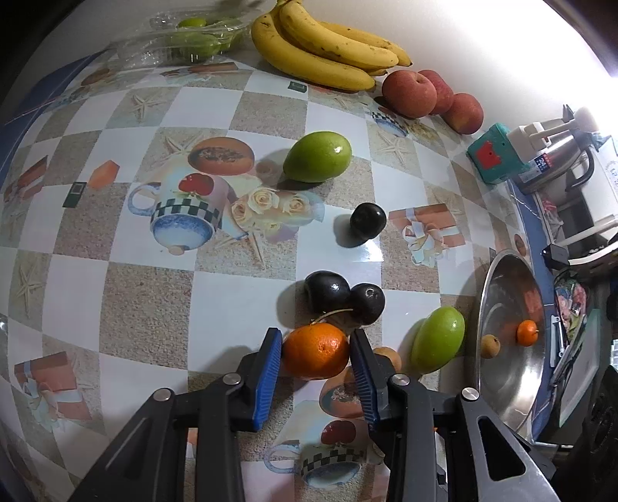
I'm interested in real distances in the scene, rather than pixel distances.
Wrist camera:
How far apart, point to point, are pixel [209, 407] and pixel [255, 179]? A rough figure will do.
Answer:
0.15 m
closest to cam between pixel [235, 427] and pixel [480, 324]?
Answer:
pixel [235, 427]
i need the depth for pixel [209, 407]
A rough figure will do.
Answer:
0.06 m
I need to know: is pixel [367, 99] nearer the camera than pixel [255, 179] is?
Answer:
nope
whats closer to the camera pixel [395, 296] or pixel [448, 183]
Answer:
pixel [395, 296]
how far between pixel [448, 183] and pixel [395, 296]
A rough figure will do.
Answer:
0.17 m
